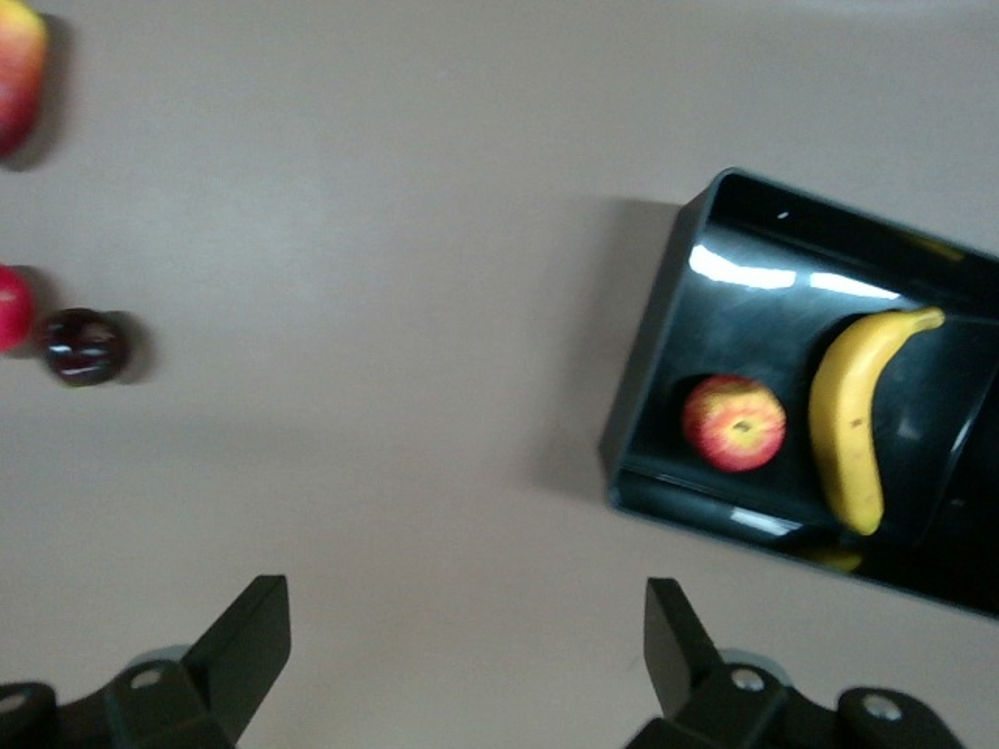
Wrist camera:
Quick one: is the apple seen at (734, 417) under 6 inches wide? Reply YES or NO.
YES.

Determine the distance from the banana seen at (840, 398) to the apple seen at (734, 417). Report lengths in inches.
3.9

